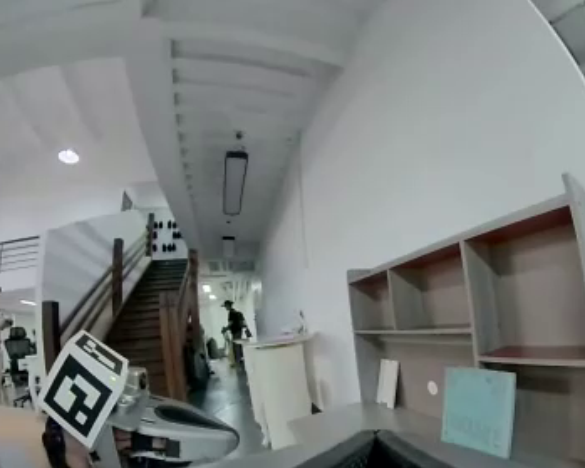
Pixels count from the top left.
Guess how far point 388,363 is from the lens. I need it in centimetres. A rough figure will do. 91 centimetres.
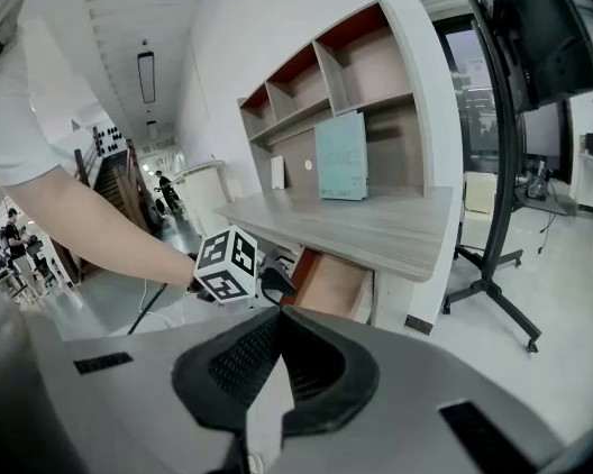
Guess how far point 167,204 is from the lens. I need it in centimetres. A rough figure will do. 381 centimetres.
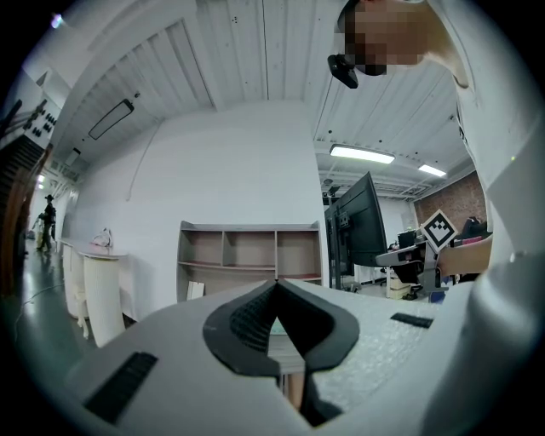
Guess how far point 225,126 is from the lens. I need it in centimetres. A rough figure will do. 115 centimetres.
